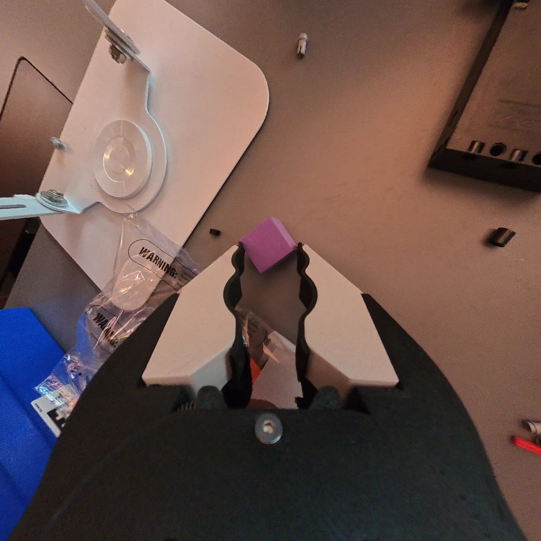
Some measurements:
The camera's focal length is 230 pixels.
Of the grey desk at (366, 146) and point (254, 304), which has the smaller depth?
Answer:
grey desk at (366, 146)
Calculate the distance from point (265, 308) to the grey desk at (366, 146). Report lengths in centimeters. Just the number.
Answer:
12.6
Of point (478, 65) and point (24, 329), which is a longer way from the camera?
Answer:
point (24, 329)
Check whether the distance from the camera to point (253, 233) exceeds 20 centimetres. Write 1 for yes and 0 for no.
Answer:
0
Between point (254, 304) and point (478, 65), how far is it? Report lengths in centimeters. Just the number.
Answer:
18.1
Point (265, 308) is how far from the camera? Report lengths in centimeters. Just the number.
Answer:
17.0
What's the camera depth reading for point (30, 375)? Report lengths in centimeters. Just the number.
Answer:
20.8
